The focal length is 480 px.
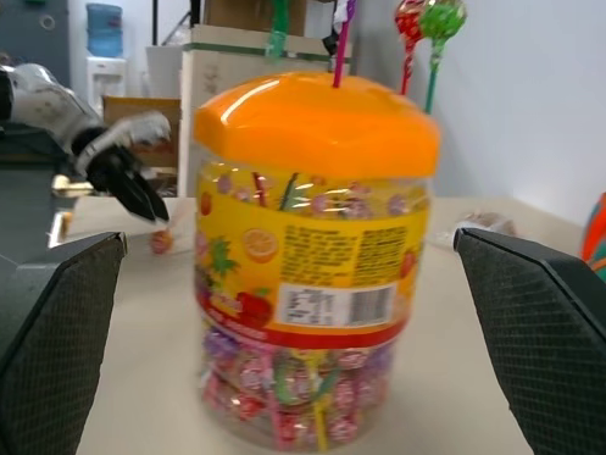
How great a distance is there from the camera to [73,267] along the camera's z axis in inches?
2.98

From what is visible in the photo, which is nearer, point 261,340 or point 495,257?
point 495,257

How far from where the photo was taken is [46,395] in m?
0.065

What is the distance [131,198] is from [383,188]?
0.339 meters

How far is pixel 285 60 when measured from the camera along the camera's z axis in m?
1.164

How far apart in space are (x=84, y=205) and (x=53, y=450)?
61.4cm

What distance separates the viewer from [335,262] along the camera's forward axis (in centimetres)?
24.4

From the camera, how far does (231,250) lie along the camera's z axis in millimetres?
250

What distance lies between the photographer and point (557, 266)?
76 mm

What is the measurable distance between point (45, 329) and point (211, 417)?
278 mm

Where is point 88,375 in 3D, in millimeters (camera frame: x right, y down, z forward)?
(-36, 25, 79)

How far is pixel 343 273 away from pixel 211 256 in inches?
2.84

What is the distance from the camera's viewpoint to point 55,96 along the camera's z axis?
474 millimetres

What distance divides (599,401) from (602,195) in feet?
1.736

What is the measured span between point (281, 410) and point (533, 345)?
0.229 meters

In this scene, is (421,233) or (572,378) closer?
(572,378)

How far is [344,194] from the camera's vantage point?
23.4cm

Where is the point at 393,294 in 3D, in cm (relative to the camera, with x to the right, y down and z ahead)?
(4.9, 3.7, 27.0)

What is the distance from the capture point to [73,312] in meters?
0.074

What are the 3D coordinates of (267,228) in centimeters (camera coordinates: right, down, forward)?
(-1.8, 0.1, 23.9)

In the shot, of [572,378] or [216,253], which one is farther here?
[216,253]
